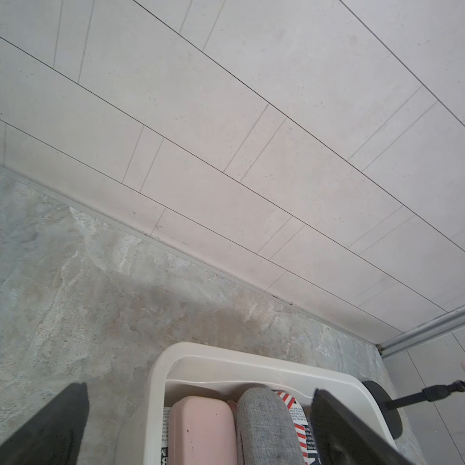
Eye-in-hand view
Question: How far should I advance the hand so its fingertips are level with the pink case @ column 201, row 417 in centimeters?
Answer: 9.3cm

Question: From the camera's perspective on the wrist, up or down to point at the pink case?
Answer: down

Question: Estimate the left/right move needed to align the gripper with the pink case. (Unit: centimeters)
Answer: 0.1cm to the left

